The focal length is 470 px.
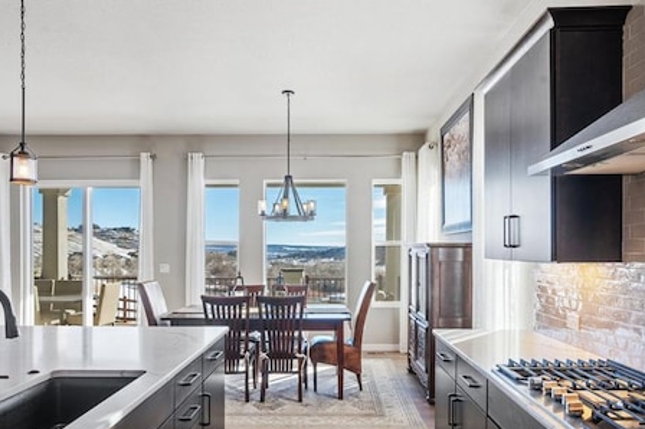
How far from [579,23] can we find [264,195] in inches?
192

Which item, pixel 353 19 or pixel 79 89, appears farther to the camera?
pixel 79 89

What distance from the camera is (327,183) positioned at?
6592 mm

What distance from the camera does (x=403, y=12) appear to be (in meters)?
3.21

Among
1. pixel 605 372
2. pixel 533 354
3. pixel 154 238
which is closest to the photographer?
pixel 605 372

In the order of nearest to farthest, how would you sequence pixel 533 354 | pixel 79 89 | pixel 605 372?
pixel 605 372, pixel 533 354, pixel 79 89

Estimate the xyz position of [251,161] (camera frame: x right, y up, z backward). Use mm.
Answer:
(-975, 708, -6560)

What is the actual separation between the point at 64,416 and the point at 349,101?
4.05 m

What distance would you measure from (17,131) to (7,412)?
19.9 ft

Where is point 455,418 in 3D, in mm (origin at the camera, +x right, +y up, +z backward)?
(690, -1055, -2354)

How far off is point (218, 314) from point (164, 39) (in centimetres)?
229

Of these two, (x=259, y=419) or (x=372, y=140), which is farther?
(x=372, y=140)

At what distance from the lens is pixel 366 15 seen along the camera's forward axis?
3.25 m

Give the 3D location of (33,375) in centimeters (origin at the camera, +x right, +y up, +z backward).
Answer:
(-111, -62, -179)

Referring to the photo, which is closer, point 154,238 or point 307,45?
point 307,45

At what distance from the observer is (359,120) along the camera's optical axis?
5853 mm

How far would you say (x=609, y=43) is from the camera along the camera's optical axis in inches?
82.8

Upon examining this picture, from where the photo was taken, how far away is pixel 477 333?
2.88 m

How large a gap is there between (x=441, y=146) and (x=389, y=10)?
248 centimetres

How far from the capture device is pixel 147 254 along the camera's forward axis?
641 cm

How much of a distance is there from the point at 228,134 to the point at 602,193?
5.28 m

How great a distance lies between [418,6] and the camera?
3126mm

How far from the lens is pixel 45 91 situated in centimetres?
484
